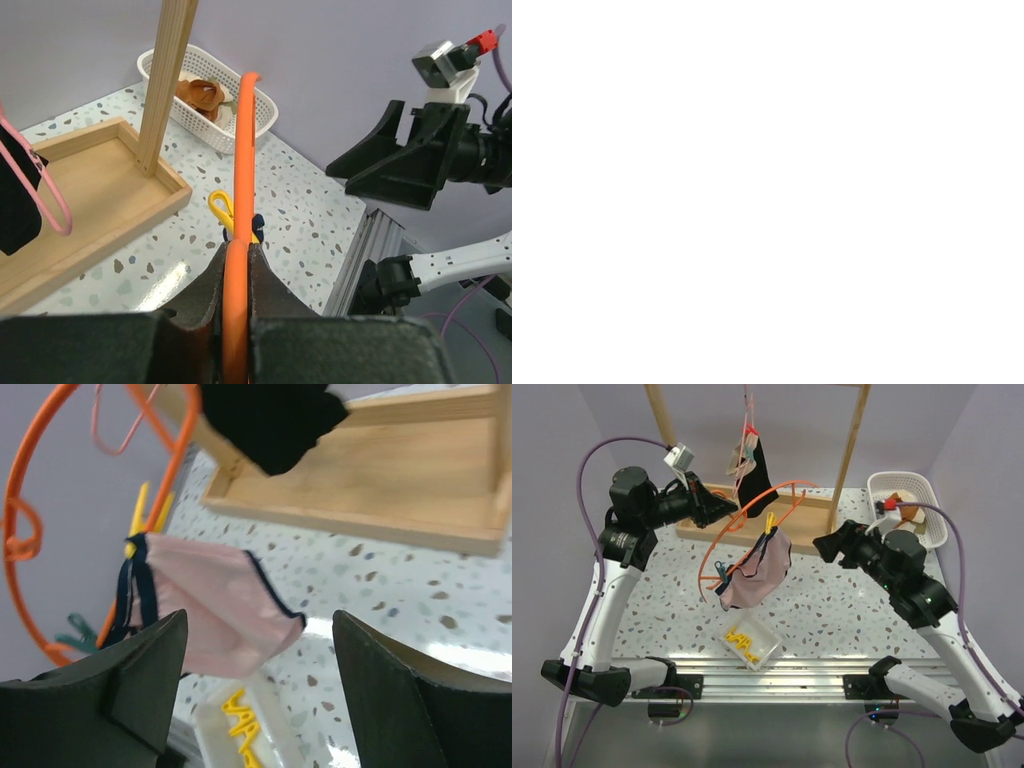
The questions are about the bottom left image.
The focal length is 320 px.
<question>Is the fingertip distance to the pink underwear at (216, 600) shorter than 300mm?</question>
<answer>Yes</answer>
